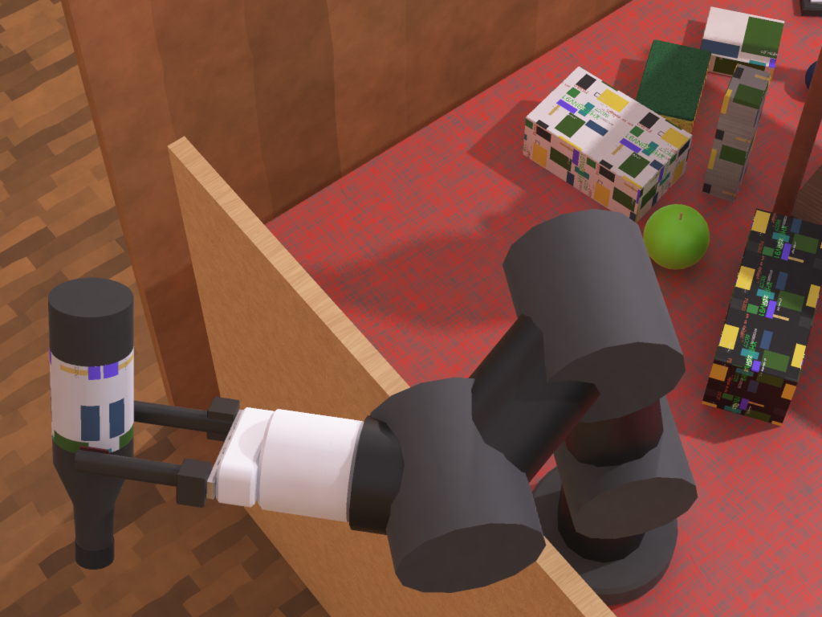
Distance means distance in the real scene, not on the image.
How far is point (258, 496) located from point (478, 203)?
0.679 metres

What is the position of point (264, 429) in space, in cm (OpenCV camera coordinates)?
(-10.9, 9.0, 120.6)

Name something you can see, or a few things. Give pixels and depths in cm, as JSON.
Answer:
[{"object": "box", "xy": [736, 132], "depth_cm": 168.5}]

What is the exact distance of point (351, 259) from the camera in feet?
5.712

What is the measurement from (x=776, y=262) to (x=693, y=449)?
20.6 centimetres

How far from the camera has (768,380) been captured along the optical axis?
1.566 meters

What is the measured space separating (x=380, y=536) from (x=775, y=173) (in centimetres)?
59.1

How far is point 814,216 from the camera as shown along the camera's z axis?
1.751 meters

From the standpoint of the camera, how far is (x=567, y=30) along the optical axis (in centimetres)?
224.9

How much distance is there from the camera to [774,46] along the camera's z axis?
1.863 meters

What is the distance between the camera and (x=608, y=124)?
1754 mm

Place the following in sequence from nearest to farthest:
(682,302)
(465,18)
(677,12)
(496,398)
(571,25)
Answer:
1. (496,398)
2. (682,302)
3. (677,12)
4. (465,18)
5. (571,25)

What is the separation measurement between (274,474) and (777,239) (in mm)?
697

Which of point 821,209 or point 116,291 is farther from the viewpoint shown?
point 821,209

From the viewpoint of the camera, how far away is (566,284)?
1175 mm

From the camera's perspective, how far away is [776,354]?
1.569 m

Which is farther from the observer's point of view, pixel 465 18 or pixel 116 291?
pixel 465 18

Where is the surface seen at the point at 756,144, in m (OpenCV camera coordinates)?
(0.388, -0.184, 1.822)
